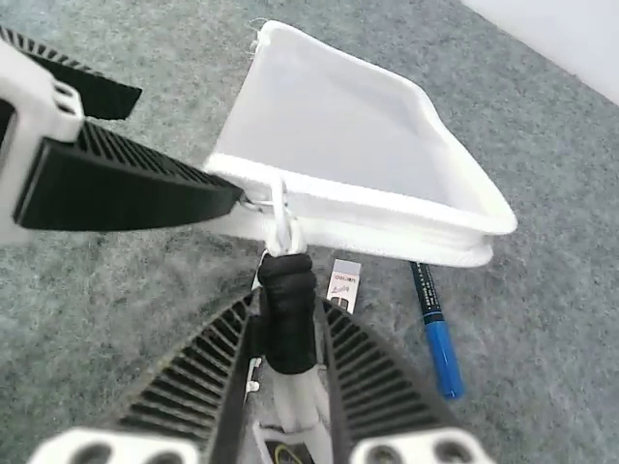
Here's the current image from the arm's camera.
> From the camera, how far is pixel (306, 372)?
12.7 cm.
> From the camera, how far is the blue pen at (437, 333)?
24.3 cm.
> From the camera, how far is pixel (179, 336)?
23.1 cm.
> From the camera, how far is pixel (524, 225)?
30.1 cm.
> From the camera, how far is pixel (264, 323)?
12.2 cm.
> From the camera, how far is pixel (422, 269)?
26.3 cm.
